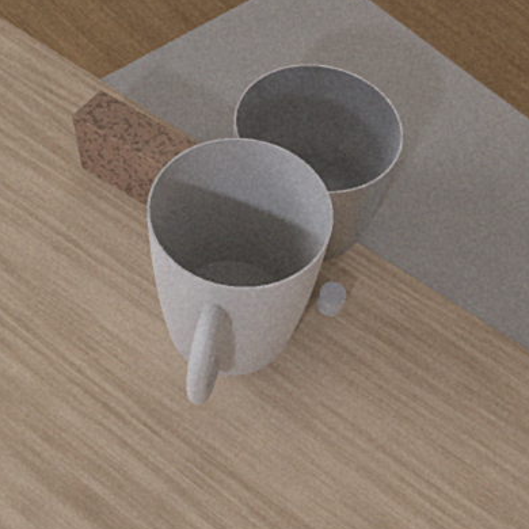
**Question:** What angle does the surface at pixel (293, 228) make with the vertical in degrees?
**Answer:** 3

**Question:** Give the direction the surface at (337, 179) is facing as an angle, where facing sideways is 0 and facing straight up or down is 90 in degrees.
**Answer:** 90

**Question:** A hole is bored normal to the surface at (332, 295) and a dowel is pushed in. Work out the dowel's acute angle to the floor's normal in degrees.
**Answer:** 1

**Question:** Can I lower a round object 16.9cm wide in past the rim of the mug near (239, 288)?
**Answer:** no

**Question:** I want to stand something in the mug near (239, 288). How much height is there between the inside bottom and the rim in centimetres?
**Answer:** 10.3

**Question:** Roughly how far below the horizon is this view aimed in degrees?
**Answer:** 58

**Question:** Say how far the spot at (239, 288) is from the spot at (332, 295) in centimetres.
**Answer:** 12.5

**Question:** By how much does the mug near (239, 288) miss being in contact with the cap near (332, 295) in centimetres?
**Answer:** 1.5

